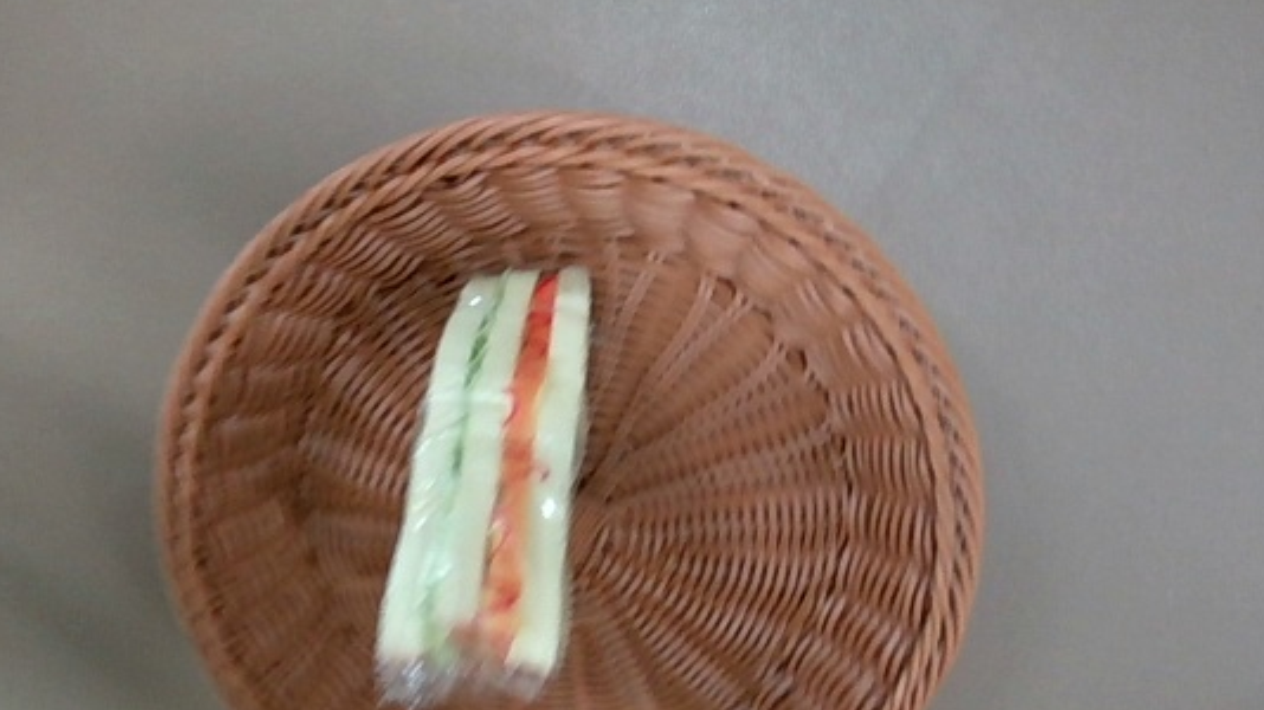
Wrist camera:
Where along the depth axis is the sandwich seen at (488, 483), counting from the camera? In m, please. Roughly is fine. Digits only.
0.28
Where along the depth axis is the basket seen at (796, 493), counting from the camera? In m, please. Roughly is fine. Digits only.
0.35
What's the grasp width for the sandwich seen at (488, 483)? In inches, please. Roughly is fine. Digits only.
2
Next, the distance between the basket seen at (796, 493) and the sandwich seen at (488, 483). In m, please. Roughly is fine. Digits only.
0.14
